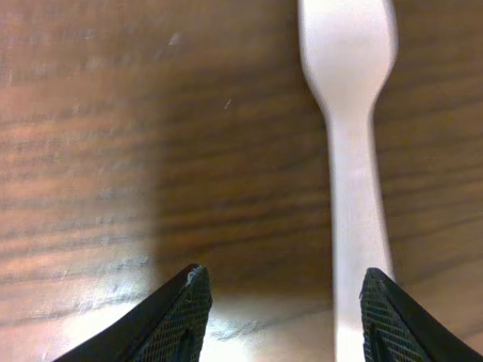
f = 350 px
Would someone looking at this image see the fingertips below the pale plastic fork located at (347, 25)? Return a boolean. True.
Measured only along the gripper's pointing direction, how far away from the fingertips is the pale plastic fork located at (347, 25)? 4 cm from the fingertips.
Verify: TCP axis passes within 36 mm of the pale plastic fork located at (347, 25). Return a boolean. false
